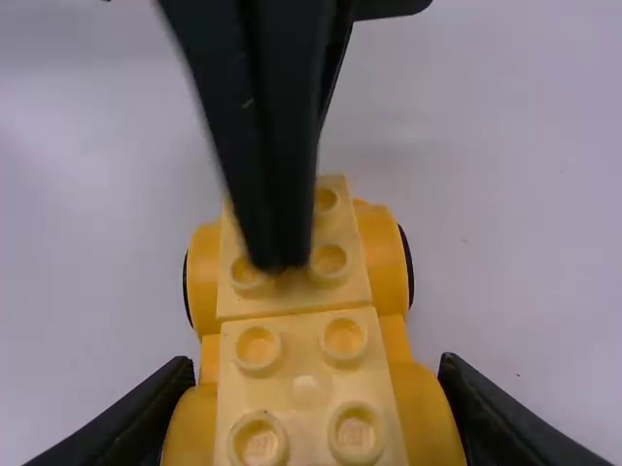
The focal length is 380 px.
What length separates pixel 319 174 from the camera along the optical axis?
0.161 meters

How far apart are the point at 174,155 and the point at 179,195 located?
26 mm

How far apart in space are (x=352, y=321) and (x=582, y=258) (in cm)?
10.1

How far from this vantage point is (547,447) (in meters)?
0.055

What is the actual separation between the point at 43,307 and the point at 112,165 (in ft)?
0.233

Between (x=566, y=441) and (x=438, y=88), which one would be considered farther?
(x=438, y=88)

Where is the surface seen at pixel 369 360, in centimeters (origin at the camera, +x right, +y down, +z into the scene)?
(1.1, 2.3, 7.0)

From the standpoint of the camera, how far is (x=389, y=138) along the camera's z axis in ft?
0.564

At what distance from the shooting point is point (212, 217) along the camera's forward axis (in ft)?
0.488

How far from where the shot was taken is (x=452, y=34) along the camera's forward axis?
0.228 meters

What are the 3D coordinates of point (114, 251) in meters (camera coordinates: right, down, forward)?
(-0.074, 0.005, 0.142)

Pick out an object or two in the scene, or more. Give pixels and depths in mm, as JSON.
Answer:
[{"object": "yellow car", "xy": [302, 341], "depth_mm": 73}]

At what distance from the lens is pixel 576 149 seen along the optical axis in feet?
0.526

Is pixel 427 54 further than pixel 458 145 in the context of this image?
Yes

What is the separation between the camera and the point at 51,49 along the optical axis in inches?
9.72

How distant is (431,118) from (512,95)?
0.150 feet

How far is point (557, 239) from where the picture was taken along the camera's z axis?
0.133 metres

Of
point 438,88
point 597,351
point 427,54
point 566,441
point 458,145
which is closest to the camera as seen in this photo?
point 566,441
